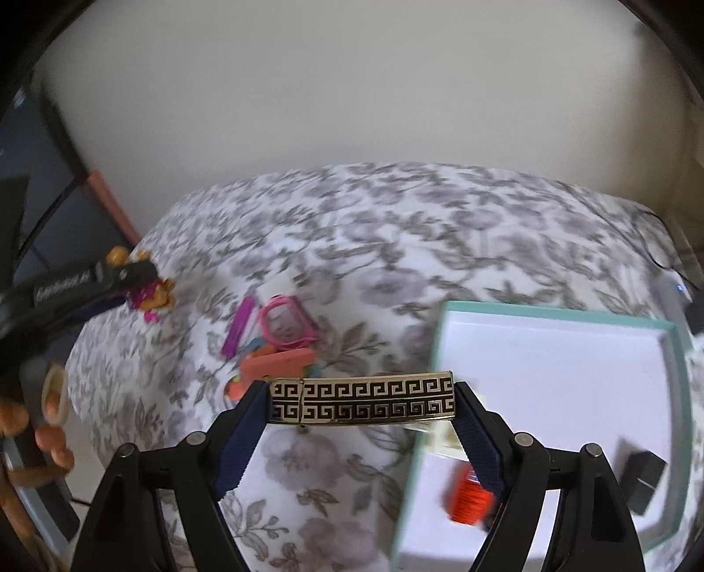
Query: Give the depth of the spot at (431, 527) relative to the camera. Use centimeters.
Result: 14.6
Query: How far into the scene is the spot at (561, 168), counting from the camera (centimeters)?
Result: 33.1
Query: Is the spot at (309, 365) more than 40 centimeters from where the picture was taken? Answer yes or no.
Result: No.
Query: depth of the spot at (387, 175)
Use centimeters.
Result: 42.2
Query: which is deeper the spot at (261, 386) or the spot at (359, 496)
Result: spot at (359, 496)
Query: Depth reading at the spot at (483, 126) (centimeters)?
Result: 34.4
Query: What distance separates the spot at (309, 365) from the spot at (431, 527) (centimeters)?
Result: 17.0
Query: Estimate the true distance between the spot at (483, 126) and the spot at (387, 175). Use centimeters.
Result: 19.8
